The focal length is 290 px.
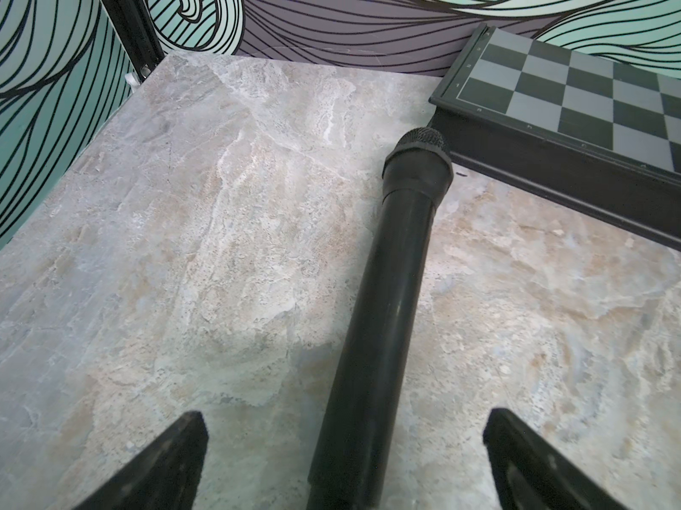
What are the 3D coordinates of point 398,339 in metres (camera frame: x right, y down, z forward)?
(0.028, 0.039, 0.140)

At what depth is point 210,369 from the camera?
6.23 inches

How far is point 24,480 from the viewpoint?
0.430ft

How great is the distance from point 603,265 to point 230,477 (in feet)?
0.879

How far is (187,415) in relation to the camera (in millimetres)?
89

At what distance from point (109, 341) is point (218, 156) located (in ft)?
0.520

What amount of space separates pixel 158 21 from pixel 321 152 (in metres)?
0.297

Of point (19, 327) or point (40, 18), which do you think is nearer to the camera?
point (19, 327)

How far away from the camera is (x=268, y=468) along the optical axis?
13.4 cm

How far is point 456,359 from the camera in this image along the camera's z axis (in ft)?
0.538

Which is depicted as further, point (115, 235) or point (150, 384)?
point (115, 235)

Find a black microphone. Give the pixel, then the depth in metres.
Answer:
(402, 248), 0.163 metres

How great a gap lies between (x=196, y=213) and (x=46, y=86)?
0.697ft

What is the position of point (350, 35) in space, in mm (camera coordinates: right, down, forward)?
(12, -250, 351)

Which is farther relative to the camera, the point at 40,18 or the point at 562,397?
the point at 40,18

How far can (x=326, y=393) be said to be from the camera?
15.2cm

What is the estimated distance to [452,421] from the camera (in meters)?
0.147

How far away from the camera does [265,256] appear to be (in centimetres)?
20.0
